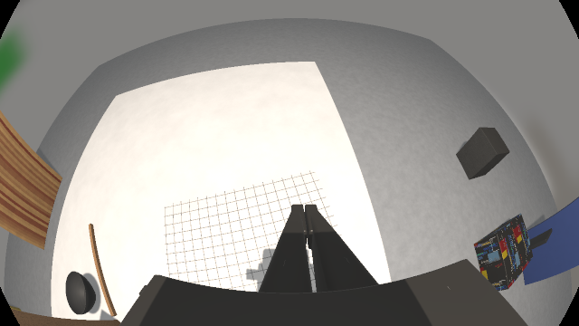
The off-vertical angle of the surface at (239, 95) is 90°.
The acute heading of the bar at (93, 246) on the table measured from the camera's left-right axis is 52°.
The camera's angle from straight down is 34°.
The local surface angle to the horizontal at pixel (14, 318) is 90°.
